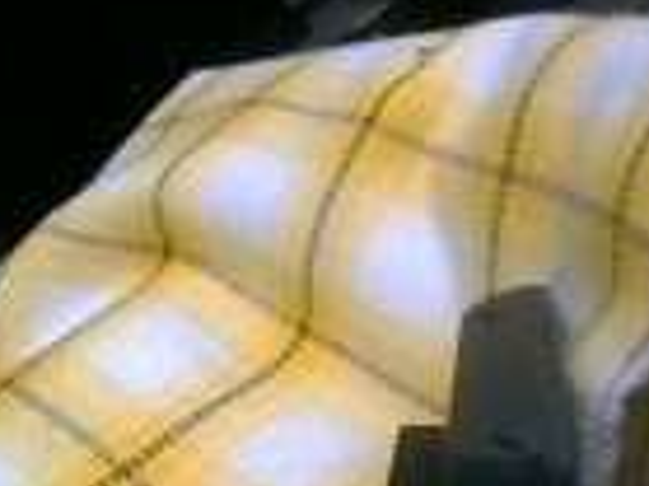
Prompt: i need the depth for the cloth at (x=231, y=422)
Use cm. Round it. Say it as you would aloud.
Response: thirteen centimetres

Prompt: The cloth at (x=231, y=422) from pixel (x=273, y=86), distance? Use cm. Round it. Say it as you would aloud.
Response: six centimetres

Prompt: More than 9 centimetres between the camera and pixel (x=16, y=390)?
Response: yes

